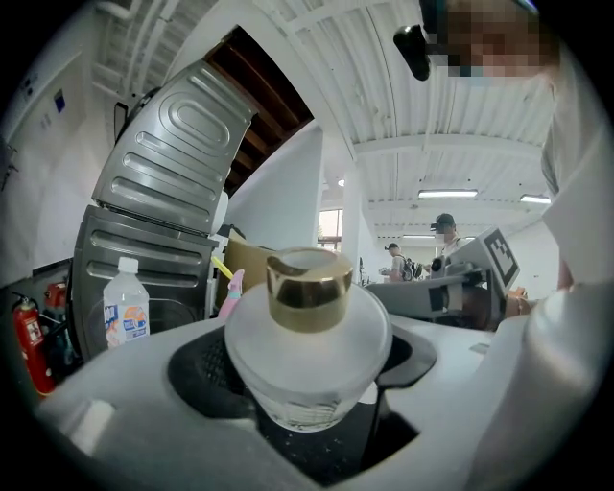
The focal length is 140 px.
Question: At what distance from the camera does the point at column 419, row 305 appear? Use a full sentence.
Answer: The camera sees the point at column 419, row 305 at a depth of 9.7 cm.

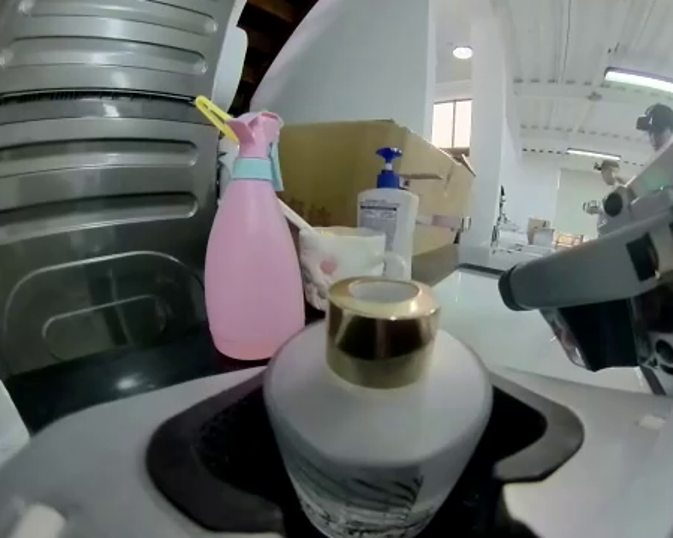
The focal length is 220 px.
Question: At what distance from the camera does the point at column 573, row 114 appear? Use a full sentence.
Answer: The camera sees the point at column 573, row 114 at a depth of 191.0 cm.

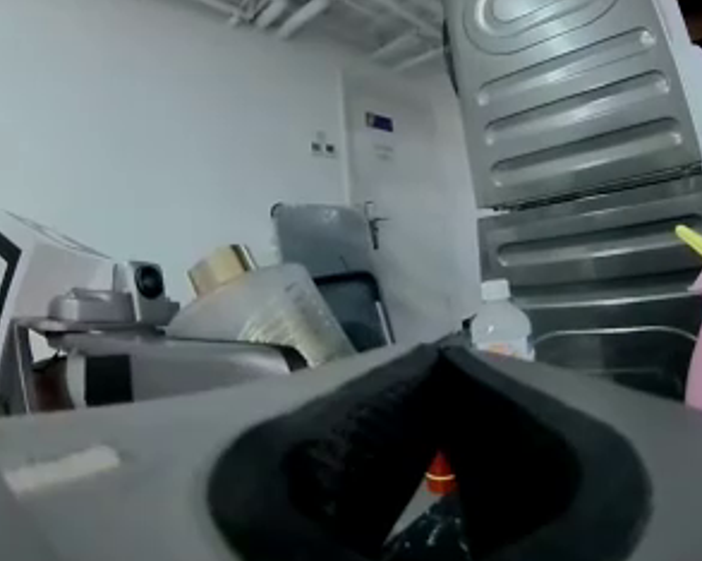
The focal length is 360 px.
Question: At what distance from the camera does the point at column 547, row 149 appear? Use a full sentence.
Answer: The camera sees the point at column 547, row 149 at a depth of 60.7 cm.

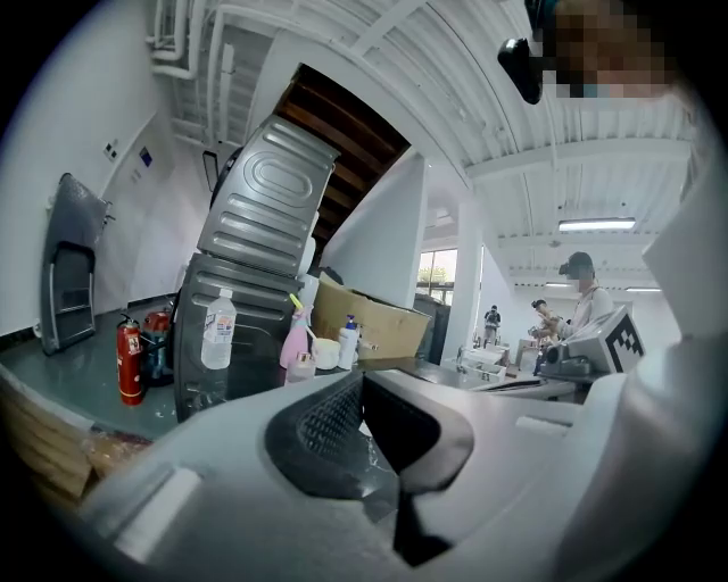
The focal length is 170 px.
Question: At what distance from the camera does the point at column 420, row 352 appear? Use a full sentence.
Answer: The camera sees the point at column 420, row 352 at a depth of 158.5 cm.

